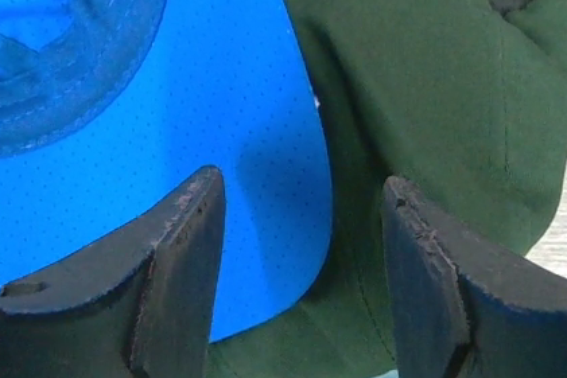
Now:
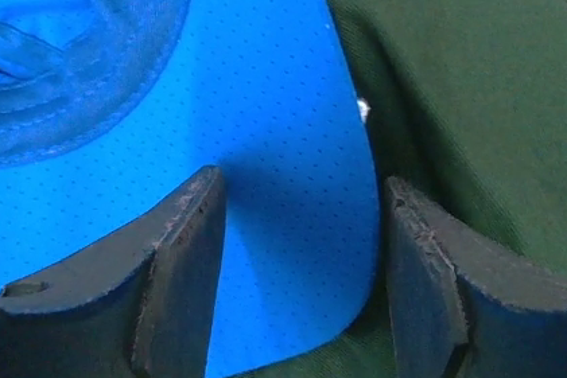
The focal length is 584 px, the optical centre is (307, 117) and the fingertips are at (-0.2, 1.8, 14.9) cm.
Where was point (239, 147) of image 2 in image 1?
[208, 138]
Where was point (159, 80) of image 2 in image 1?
[134, 79]
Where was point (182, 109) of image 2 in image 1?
[156, 105]
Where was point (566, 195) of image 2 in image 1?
[483, 172]
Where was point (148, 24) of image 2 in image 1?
[125, 29]
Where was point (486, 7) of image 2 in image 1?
[418, 17]
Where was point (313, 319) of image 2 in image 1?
[273, 289]
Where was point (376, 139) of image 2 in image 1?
[327, 125]
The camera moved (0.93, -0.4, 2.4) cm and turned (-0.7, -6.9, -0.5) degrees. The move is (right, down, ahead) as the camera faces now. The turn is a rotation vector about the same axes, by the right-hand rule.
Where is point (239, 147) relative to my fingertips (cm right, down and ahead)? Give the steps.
Same point in image 1: (208, 138)
Lens distortion: small
Without the rotation = (208, 138) rotated by (0.7, 6.9, 0.5) degrees = (279, 130)
Parallax in x = 279 − 239 = 40 px
Pixels from centre = 279 − 307 = -28 px
Depth = (focal length × move right − pixels from centre × move ahead) / parallax = (584 × 0.93 − (-28) × 2.4) / 40 = (543.12 − (-67.2)) / 40 = 610.32 / 40 = 15.3 cm
Right of the camera = (x − centre x) × depth / focal length = (239 − 307) × 15.3 / 584 = -1.8 cm
Down from the camera = (y − centre y) × depth / focal length = (147 − 117) × 15.3 / 584 = 0.8 cm
Offset = (right, down, depth) − fingertips = (-1.8, 0.8, 15.3) − (-0.2, 1.8, 14.9) = (-1.6, -1.0, 0.4) cm
Between the fingers? maybe
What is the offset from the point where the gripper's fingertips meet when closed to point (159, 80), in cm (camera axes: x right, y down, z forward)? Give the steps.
Same point in image 1: (134, 79)
Lens distortion: small
Without the rotation = (134, 79) rotated by (0.7, 6.9, 0.5) degrees = (208, 72)
Parallax in x = 208 − 159 = 49 px
Pixels from centre = 208 − 307 = -99 px
Depth = (focal length × move right − pixels from centre × move ahead) / parallax = (584 × 0.93 − (-99) × 2.4) / 49 = (543.12 − (-237.6)) / 49 = 780.72 / 49 = 15.9 cm
Right of the camera = (x − centre x) × depth / focal length = (159 − 307) × 15.9 / 584 = -4.0 cm
Down from the camera = (y − centre y) × depth / focal length = (80 − 117) × 15.9 / 584 = -1.0 cm
Offset = (right, down, depth) − fingertips = (-4.0, -1.0, 15.9) − (-0.2, 1.8, 14.9) = (-3.8, -2.8, 1.0) cm
Between the fingers? no
